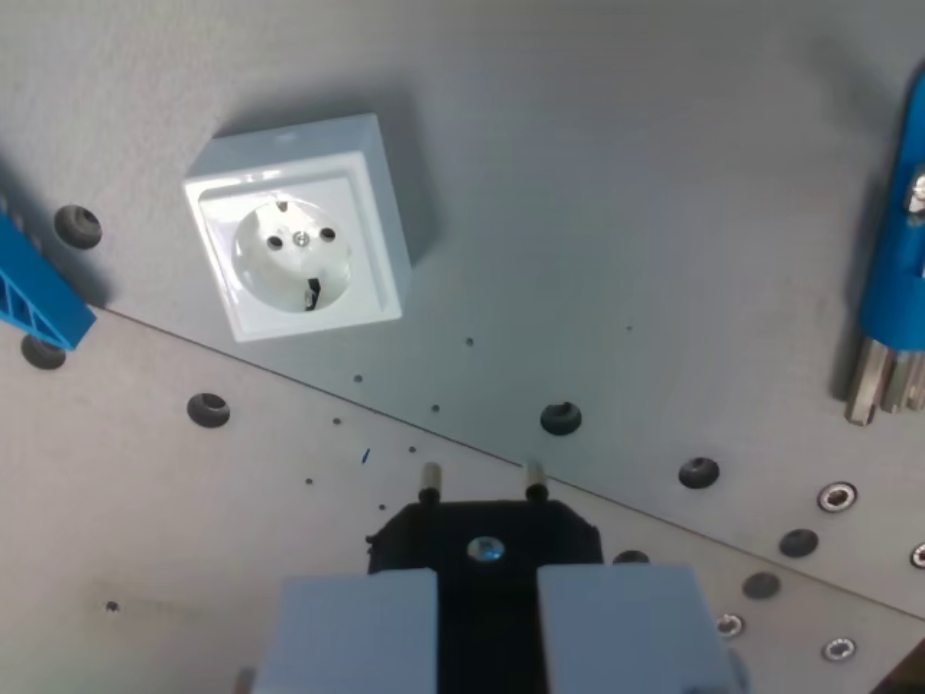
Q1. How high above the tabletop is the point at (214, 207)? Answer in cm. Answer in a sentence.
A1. Its height is 4.8 cm.

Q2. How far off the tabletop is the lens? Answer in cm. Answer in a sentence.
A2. The camera is at 32.3 cm.

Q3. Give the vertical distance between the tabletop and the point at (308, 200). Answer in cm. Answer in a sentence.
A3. It's 4.9 cm up.

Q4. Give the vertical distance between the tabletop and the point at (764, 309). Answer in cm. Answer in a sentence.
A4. It's 0.0 cm up.

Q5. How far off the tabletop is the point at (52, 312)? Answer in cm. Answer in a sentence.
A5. Its height is 2.6 cm.

